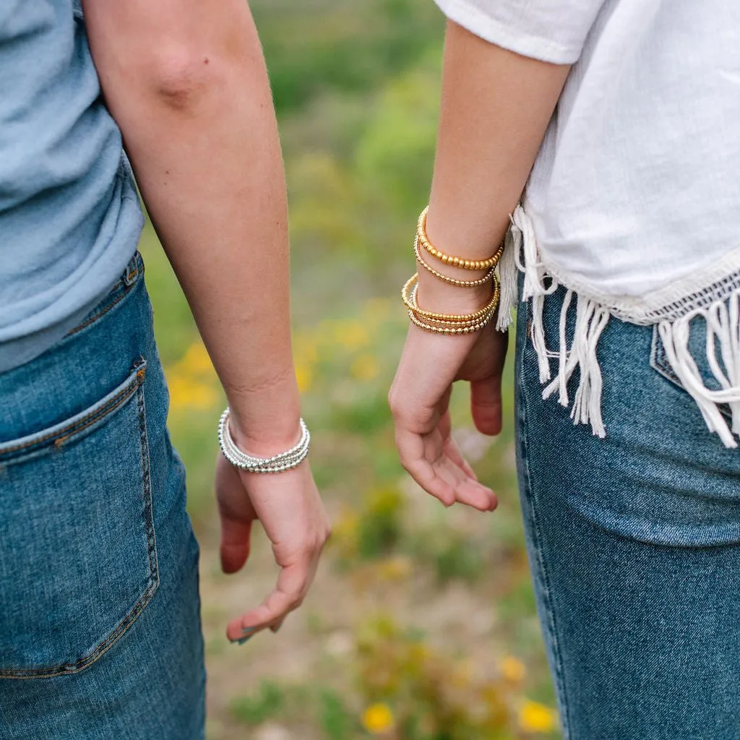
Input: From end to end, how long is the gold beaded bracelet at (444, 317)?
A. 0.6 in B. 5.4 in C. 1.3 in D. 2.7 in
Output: D
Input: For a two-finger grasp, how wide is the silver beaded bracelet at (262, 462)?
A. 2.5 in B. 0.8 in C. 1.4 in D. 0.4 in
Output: A
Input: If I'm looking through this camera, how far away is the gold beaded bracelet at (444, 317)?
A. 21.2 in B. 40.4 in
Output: B
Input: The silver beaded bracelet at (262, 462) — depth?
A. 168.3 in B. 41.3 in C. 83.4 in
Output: B
